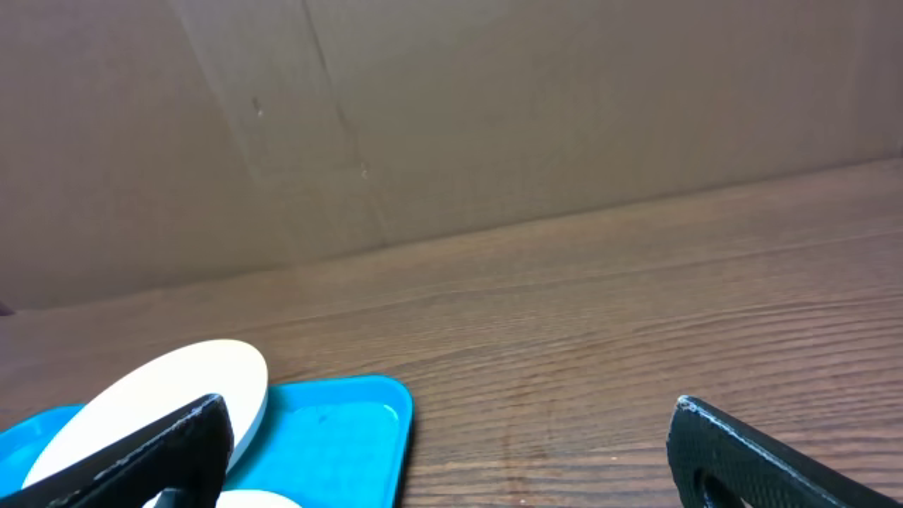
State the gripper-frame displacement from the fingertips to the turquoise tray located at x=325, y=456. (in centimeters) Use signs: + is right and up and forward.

(-8.9, -20.0, 16.6)

